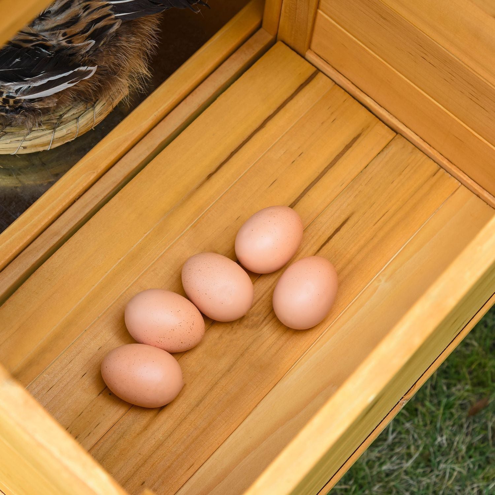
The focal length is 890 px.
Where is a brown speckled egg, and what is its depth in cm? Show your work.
Location: (142, 375)
Endpoints: (101, 363), (182, 386)
Apparent size = sqrt((182 - 101)^2 + (386 - 363)^2) = 84 px
Physical size: about 5.6 cm
Depth = focal length * physical size / apparent size = 890 * 5.6 / 84 = 59.3 cm
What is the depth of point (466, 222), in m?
0.657
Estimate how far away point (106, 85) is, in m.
0.647
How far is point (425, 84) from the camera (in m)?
0.629
